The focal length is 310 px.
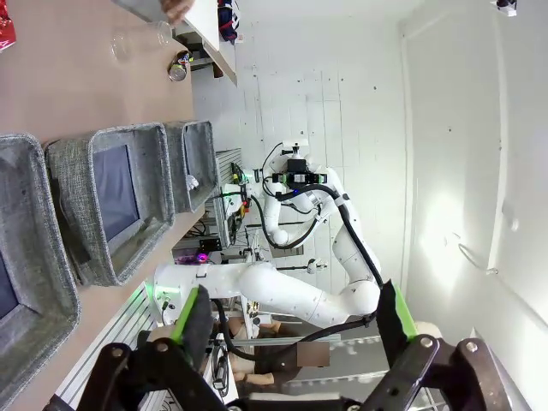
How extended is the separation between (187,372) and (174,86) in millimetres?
902

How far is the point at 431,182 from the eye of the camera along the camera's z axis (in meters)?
2.913

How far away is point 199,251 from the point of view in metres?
2.098

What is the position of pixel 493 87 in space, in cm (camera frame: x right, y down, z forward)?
(149.8, -84.8, 165.1)

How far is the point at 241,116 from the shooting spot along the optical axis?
3380 mm

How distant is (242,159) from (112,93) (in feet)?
9.920

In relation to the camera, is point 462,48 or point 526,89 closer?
point 526,89

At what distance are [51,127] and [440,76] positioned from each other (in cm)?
296.1

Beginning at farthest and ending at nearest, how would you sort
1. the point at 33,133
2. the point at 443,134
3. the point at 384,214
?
the point at 384,214 → the point at 443,134 → the point at 33,133

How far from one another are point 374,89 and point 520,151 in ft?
6.732

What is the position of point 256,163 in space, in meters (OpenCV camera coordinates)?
(-0.230, -0.544, 3.525)

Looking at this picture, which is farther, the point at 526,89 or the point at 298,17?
the point at 298,17

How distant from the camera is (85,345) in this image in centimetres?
38.6

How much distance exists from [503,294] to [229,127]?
123.20 inches

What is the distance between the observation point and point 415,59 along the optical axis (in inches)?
111.21

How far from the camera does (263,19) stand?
9.825ft

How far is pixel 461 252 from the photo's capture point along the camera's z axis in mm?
2370

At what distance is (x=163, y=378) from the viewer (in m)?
0.086

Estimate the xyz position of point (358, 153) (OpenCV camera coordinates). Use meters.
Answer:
(0.947, -0.659, 3.477)

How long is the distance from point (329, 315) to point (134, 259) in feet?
2.011

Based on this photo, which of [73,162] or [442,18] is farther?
[442,18]

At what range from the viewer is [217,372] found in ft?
3.678

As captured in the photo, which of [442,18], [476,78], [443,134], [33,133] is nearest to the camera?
[33,133]
